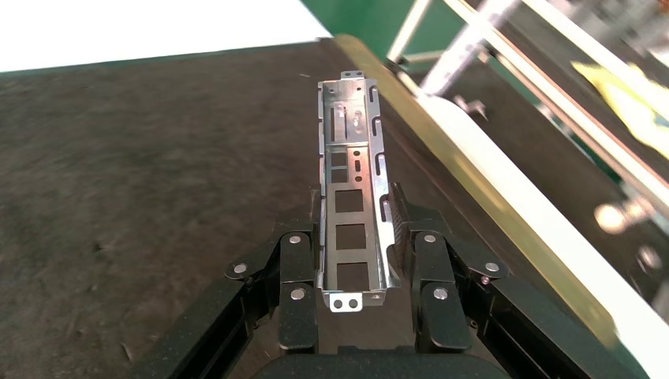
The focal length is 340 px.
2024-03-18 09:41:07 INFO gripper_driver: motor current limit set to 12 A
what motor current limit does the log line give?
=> the log says the motor current limit was set to 12 A.
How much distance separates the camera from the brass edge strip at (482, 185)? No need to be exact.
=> roughly 38 cm
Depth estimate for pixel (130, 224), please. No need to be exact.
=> roughly 23 cm
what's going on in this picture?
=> a black two-fingered robot gripper is holding a long, silvery metal part with cutouts over a dark, worn surface, with some blurry equipment off to the right.
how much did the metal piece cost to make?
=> i can't tell what it cost from a photo.
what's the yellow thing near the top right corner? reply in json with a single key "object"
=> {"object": "blurry crumpled yellow item, maybe a cloth or bag"}
